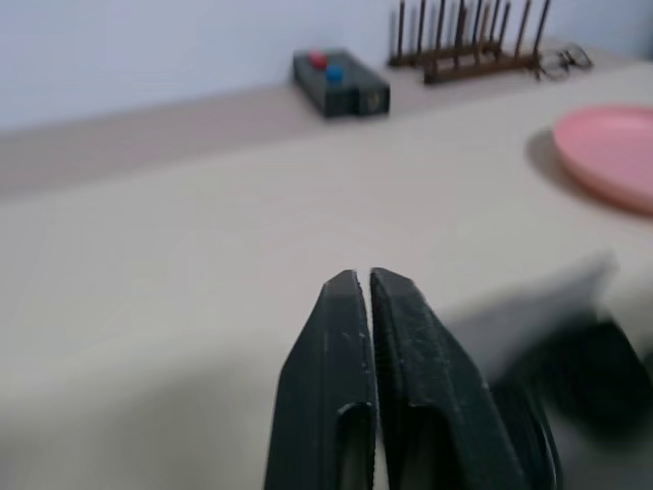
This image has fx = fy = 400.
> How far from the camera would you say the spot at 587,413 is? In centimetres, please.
21.0 centimeters
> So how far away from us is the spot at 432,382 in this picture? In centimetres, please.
6.1 centimeters
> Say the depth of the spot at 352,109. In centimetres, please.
51.7 centimeters
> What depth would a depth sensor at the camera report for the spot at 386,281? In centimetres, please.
8.6 centimeters
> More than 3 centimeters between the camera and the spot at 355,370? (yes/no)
yes
